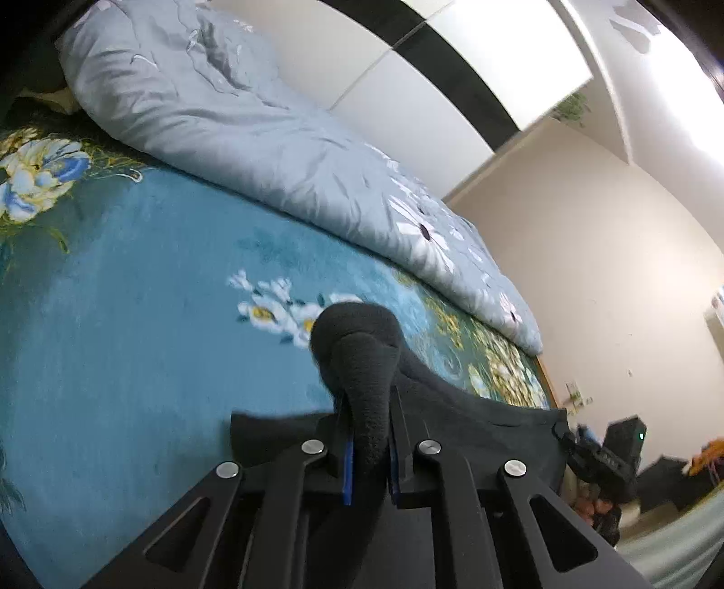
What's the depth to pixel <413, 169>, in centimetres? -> 162.6 centimetres
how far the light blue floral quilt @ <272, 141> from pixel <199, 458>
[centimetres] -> 48.4 centimetres
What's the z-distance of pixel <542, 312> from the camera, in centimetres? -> 209.5 centimetres
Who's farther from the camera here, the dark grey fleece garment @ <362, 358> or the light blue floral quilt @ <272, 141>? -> the light blue floral quilt
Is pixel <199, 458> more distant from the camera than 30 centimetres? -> no
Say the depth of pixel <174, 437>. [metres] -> 0.159 metres
